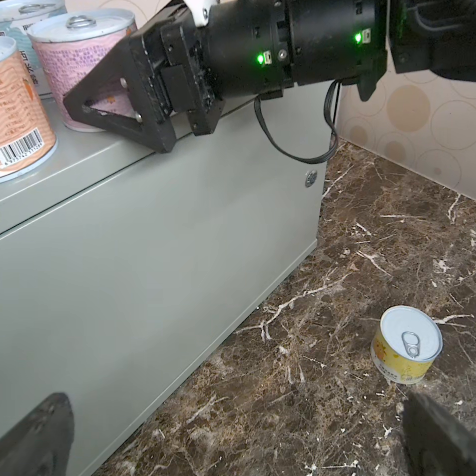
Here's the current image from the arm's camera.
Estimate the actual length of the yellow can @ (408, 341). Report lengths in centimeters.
9.6
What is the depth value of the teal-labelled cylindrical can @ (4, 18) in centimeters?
26.9
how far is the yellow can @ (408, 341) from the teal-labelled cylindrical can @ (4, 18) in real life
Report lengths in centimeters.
53.1
